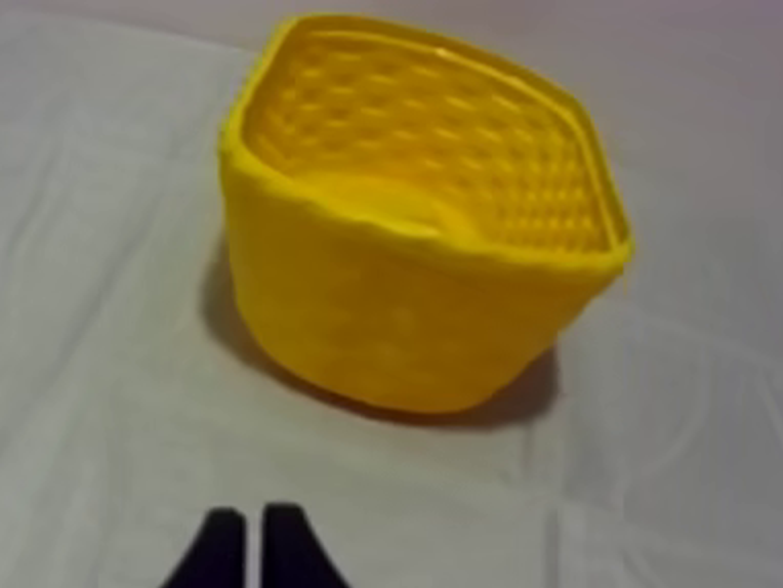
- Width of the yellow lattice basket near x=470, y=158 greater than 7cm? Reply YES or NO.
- YES
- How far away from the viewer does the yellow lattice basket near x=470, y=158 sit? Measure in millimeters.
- 465mm
